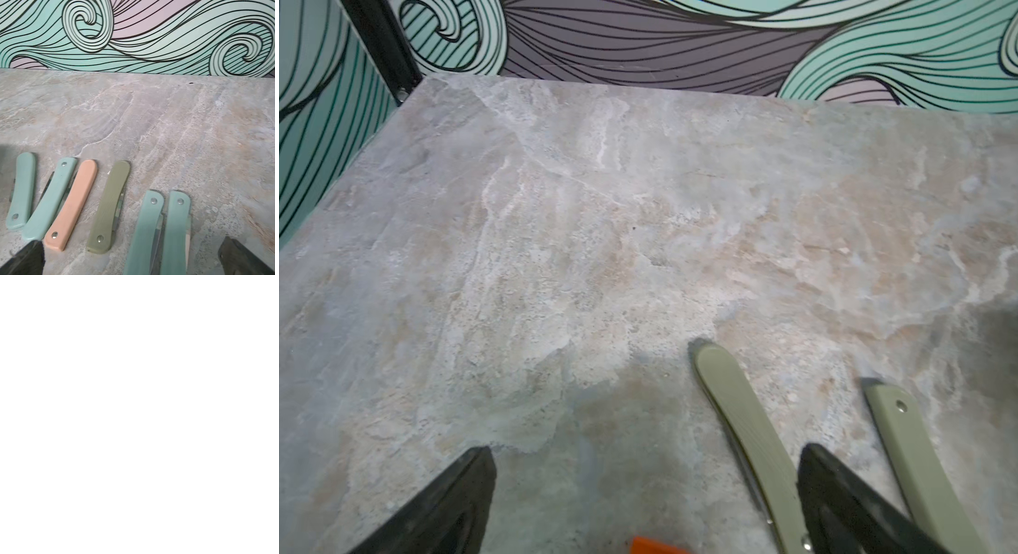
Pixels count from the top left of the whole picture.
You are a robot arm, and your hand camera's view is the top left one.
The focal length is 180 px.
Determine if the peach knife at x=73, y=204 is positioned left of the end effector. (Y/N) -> Y.
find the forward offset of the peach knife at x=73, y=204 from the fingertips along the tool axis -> About 8.3 centimetres.
